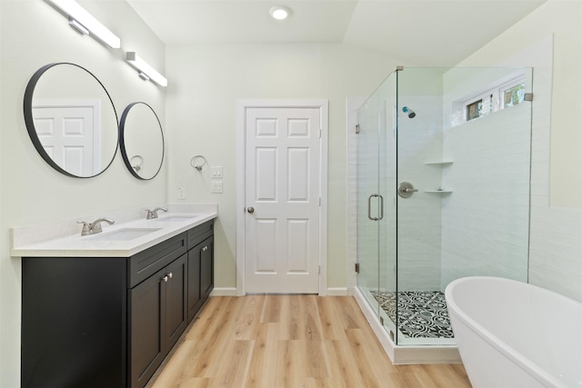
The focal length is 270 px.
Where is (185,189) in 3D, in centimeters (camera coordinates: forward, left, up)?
(295, 114, 5)

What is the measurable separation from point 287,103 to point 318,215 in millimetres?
1245

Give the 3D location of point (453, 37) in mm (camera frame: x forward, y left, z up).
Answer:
(2299, -1366, 1316)

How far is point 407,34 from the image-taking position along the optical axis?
246 centimetres

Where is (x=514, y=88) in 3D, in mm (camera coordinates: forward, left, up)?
(1920, -1569, 741)

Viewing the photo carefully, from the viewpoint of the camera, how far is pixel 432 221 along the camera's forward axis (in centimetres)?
229

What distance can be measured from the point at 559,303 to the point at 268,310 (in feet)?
6.81

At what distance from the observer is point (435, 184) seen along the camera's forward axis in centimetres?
229

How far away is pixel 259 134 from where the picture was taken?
2.92m

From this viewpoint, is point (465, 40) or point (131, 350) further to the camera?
point (465, 40)

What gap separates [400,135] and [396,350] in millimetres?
1521

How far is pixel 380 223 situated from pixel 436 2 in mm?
1728

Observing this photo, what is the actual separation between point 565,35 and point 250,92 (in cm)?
243

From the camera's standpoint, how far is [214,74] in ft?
9.59

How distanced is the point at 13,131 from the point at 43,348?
3.58 ft

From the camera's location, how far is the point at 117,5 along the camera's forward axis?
2150mm

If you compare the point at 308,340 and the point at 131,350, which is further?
the point at 308,340

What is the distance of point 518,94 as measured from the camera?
74.4 inches

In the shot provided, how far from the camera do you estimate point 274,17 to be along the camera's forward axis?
244 centimetres

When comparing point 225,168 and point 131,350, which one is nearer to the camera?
point 131,350

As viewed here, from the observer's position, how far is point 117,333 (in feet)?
4.47

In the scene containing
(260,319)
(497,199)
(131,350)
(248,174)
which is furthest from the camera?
(248,174)

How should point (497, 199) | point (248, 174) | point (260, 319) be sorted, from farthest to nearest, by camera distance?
1. point (248, 174)
2. point (260, 319)
3. point (497, 199)
